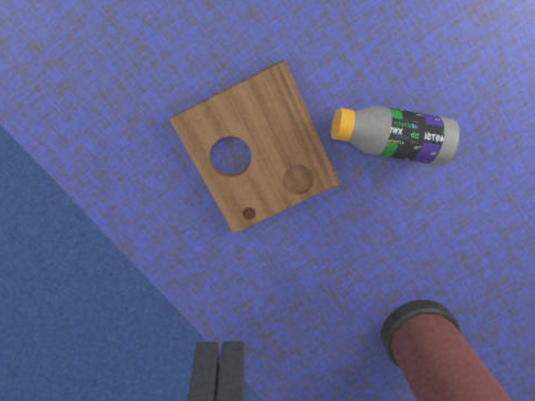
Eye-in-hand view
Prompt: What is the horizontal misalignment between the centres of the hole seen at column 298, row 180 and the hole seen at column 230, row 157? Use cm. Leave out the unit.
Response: 7.3

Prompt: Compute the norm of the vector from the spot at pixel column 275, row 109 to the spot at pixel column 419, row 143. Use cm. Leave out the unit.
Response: 13.8

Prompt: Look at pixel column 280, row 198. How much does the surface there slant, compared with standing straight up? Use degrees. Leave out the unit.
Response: 90

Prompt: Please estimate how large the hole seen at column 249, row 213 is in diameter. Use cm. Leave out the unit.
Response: 1.4

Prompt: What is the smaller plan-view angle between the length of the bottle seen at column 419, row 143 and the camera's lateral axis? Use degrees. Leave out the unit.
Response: 11

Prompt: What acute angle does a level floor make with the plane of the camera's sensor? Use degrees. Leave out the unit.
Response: 21

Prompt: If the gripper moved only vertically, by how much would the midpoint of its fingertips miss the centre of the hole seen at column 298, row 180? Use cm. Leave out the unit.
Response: 7.7

